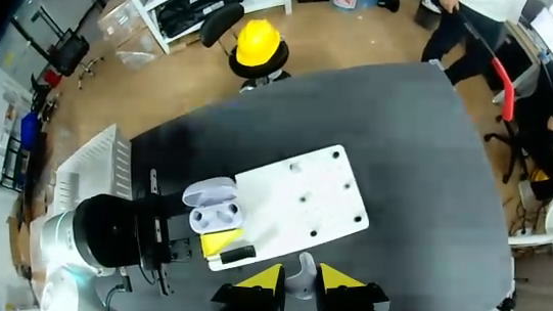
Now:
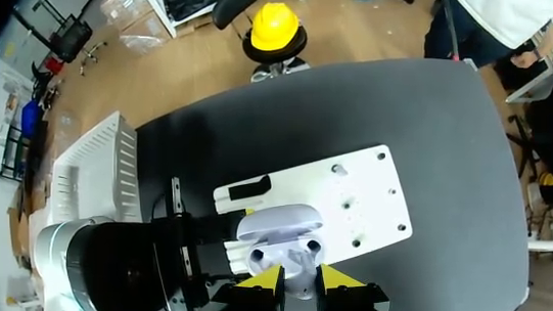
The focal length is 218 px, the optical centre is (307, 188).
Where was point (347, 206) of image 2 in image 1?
[303, 199]
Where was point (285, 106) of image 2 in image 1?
[253, 116]
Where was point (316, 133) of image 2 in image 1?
[278, 138]
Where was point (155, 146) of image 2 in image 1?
[147, 154]
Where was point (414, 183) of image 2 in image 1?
[370, 178]
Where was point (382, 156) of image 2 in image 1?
[337, 154]
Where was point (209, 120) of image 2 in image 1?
[190, 130]
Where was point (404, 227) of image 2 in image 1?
[360, 219]
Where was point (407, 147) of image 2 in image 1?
[366, 145]
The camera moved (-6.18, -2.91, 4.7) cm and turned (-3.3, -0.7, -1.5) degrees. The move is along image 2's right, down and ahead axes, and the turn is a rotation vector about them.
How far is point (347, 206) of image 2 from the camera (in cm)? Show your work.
Match in image 1: (303, 199)
Lens distortion: small
With the camera's turn undone = (303, 199) rotated by (3.3, 0.7, 1.5) degrees = (306, 186)
Parallax in x = 306 − 347 = -41 px
Pixels from centre = 306 − 307 = -1 px
Depth = (focal length × move right − pixels from centre × move ahead) / parallax = (218 × (-6.18) − (-1) × 4.7) / (-41) = (-1347.24 − (-4.7)) / (-41) = -1342.54 / (-41) = 32.7 cm
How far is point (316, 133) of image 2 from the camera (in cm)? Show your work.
Match in image 1: (278, 138)
Lens distortion: small
With the camera's turn undone = (278, 138) rotated by (3.3, 0.7, 1.5) degrees = (282, 124)
Parallax in x = 282 − 316 = -34 px
Pixels from centre = 282 − 307 = -25 px
Depth = (focal length × move right − pixels from centre × move ahead) / parallax = (218 × (-6.18) − (-25) × 4.7) / (-34) = (-1347.24 − (-117.5)) / (-34) = -1229.74 / (-34) = 36.2 cm
